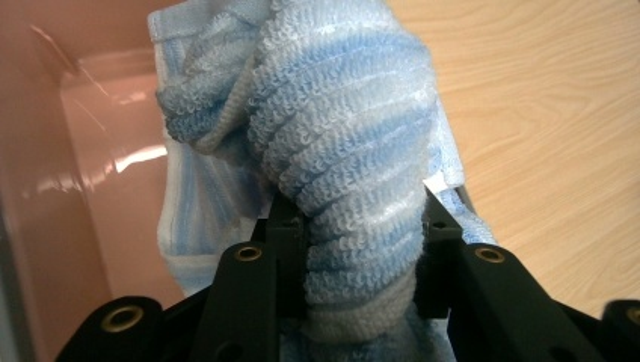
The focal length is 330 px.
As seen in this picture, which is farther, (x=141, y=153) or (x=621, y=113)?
(x=621, y=113)

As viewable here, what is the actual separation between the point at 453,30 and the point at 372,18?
11.66 inches

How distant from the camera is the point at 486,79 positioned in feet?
1.081

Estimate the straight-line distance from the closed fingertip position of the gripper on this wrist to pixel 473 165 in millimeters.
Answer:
223

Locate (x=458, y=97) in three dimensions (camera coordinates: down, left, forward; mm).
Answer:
(-80, -131, 311)

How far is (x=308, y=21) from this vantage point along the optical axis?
8.2 cm

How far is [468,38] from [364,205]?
13.16 inches

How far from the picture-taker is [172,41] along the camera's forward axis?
0.163 m

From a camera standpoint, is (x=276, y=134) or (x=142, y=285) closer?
(x=276, y=134)

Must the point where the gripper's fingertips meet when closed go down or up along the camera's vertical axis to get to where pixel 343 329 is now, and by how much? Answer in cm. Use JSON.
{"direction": "down", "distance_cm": 2.9}

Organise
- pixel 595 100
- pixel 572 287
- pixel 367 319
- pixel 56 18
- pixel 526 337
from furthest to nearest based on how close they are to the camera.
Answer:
pixel 595 100
pixel 572 287
pixel 56 18
pixel 367 319
pixel 526 337

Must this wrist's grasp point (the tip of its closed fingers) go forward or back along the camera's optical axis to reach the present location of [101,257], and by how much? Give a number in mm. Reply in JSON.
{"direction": "forward", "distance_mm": 87}

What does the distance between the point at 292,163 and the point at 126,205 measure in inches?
6.94

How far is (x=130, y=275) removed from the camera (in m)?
0.202

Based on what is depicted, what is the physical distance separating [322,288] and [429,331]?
0.100 feet

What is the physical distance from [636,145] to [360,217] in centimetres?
46.7

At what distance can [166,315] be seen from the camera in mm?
65

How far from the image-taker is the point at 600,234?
32.0cm

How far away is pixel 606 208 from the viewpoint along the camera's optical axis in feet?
1.090

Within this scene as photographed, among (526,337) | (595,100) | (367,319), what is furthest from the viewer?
(595,100)

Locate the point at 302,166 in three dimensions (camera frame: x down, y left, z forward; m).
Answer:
(-0.004, 0.004, 0.079)

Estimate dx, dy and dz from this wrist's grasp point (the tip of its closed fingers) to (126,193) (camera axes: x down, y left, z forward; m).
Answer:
(0.001, 0.136, 0.099)

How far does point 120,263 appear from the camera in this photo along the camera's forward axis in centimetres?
20.2

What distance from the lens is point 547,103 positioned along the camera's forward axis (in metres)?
0.349

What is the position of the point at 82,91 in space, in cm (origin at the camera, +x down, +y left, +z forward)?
(-6.0, 15.9, 21.7)

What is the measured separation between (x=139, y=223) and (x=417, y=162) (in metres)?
0.191

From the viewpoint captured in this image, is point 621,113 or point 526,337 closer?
point 526,337
